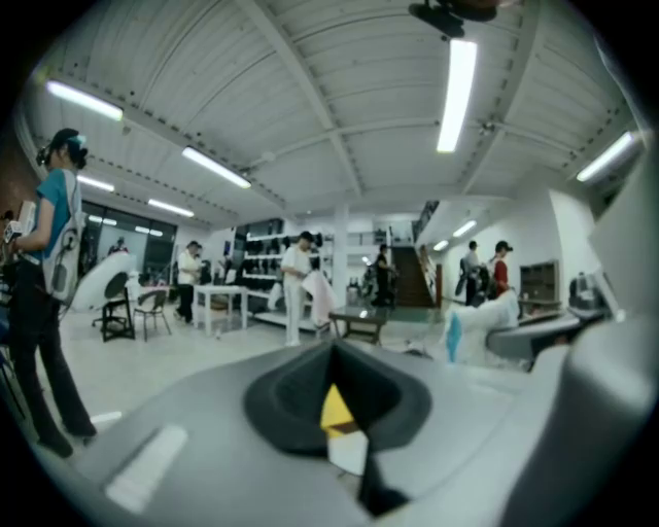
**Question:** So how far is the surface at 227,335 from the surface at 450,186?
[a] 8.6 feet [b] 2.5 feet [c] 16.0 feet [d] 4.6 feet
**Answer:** c

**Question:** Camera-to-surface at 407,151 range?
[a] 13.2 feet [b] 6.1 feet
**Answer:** b

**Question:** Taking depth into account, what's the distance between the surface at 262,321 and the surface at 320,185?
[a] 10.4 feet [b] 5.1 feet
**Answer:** a

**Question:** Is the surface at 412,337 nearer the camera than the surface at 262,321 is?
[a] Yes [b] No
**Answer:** a

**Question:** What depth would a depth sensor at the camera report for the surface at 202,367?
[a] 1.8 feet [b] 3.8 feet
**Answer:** b

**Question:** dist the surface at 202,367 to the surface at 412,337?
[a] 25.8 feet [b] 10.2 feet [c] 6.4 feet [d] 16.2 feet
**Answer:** b

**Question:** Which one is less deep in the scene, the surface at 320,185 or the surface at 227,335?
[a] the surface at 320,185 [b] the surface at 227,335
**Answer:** b

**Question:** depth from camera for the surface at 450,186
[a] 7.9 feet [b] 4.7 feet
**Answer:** a

